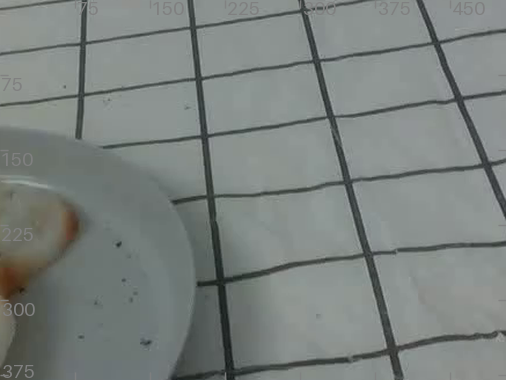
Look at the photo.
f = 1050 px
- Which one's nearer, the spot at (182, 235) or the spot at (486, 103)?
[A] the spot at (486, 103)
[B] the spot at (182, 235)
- [B] the spot at (182, 235)
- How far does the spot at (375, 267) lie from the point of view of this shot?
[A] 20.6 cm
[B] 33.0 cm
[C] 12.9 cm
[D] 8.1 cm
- [B] 33.0 cm
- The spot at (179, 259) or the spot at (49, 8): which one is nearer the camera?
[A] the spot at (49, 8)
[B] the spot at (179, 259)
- [B] the spot at (179, 259)
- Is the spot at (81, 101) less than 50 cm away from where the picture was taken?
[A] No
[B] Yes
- [B] Yes
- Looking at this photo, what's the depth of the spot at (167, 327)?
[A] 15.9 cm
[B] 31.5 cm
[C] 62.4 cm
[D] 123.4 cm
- [B] 31.5 cm
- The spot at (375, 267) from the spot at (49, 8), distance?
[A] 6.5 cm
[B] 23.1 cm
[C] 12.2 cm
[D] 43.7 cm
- [B] 23.1 cm
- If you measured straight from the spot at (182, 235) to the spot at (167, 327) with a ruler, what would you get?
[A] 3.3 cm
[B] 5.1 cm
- [A] 3.3 cm
